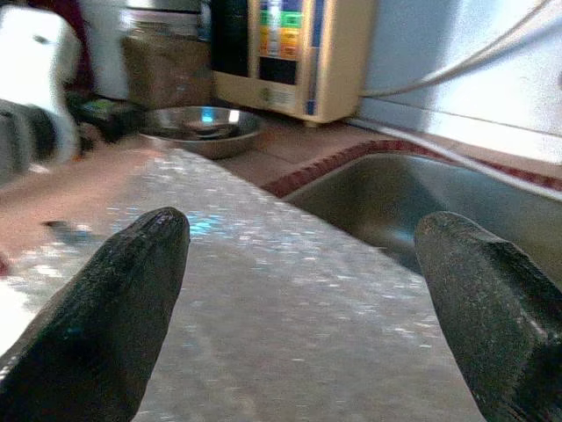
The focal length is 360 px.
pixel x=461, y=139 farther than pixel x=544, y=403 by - 19.1 inches
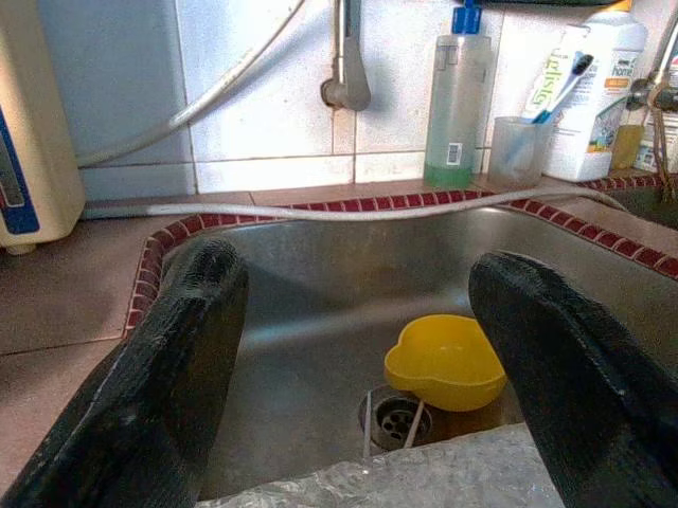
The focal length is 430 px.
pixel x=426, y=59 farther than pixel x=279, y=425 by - 5.2 inches
